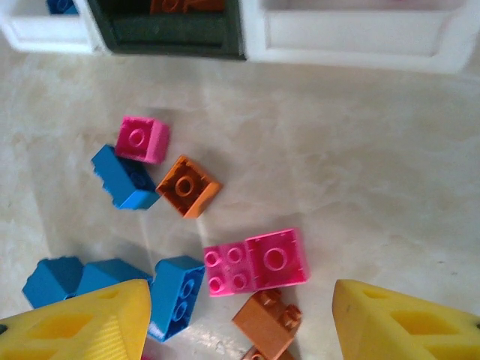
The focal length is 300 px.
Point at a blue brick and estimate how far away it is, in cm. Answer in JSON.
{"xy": [176, 296], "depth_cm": 18.3}
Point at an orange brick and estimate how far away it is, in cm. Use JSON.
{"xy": [266, 321], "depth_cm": 16.2}
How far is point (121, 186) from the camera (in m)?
0.209
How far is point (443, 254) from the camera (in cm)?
16.5
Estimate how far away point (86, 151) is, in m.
0.268
